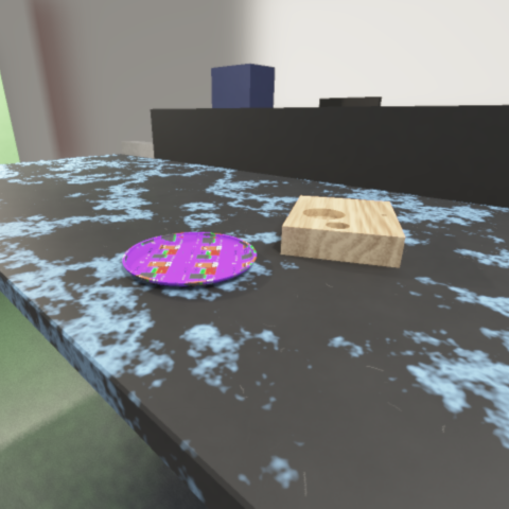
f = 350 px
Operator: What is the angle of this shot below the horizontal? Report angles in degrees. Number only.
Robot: 22
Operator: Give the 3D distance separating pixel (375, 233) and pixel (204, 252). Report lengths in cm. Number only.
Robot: 18.9
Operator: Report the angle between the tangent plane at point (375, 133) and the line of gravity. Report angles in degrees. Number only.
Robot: 0
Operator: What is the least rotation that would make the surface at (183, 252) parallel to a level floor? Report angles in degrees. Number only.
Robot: 0
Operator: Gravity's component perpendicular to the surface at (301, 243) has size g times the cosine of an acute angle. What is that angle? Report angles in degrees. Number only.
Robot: 90
